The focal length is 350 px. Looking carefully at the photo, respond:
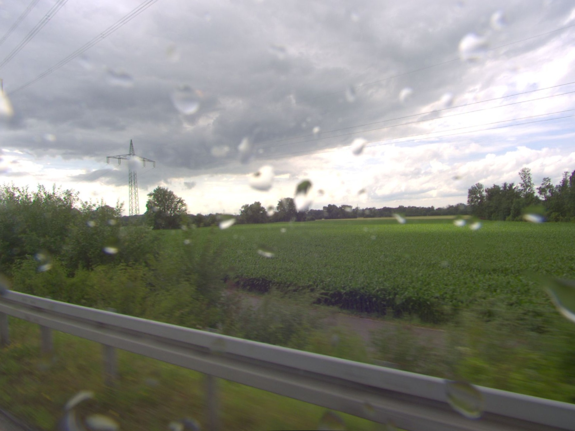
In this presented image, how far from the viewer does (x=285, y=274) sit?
2791 cm

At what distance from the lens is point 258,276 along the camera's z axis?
28.7 metres

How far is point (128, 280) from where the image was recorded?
28.6 ft

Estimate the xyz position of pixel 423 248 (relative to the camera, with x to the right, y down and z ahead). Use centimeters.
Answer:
(1755, 412, 4445)

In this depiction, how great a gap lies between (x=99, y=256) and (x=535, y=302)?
19554mm

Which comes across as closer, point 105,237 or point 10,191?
point 105,237

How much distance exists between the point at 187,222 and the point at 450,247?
4152 centimetres

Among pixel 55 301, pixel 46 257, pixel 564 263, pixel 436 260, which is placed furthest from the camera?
pixel 436 260

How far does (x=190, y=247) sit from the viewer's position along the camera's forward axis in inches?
405

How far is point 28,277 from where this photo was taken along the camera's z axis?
35.1 feet

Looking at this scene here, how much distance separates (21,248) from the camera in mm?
14594

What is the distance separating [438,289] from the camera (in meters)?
20.3

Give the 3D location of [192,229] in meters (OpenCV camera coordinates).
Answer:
(-2.79, 0.39, 10.58)

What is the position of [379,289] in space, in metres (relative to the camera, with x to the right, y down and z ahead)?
(5.68, 4.37, 21.30)

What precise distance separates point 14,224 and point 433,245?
45185mm

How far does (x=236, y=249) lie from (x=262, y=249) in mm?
4277

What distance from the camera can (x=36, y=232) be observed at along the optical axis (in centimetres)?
1356

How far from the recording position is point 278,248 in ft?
176

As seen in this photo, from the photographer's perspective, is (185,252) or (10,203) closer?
(185,252)

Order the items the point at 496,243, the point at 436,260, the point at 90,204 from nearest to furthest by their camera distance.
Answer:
the point at 90,204
the point at 436,260
the point at 496,243

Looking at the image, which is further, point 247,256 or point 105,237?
point 247,256

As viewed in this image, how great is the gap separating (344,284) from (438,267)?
10975 millimetres

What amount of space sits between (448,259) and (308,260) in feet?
44.1
